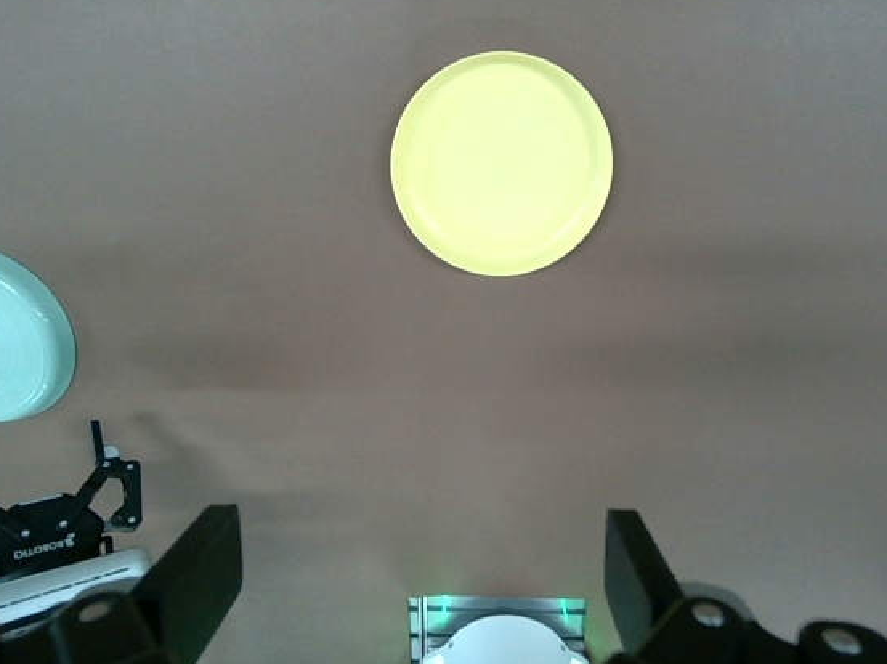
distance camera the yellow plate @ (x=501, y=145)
52.2 cm.
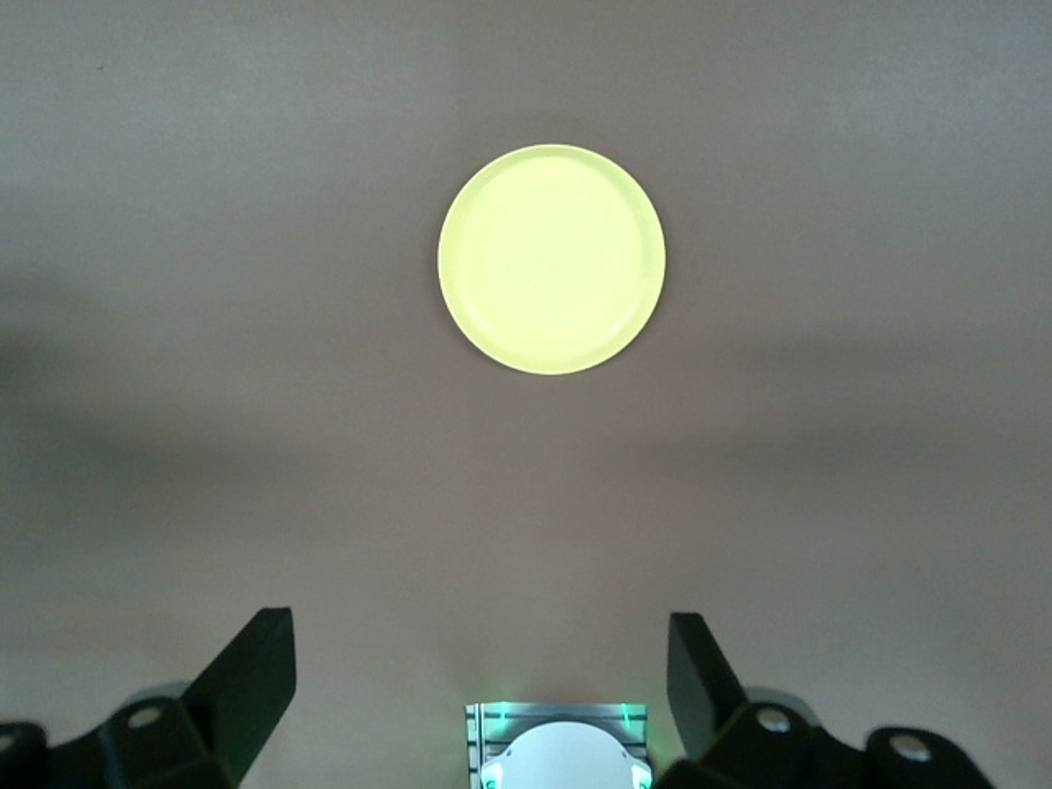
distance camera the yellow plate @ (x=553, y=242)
52.3 cm.
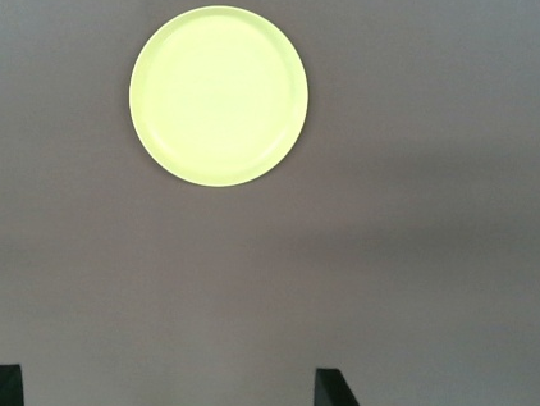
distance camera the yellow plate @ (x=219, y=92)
52.1 cm.
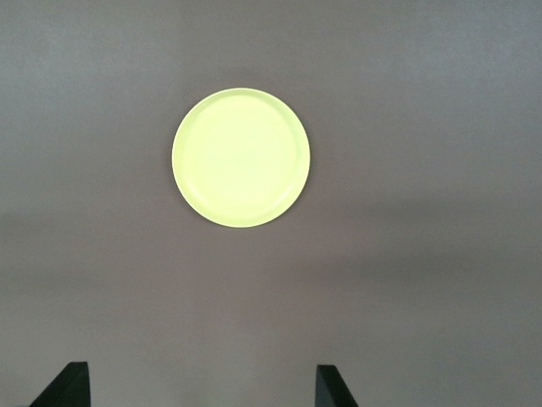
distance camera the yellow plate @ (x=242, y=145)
52.0 cm.
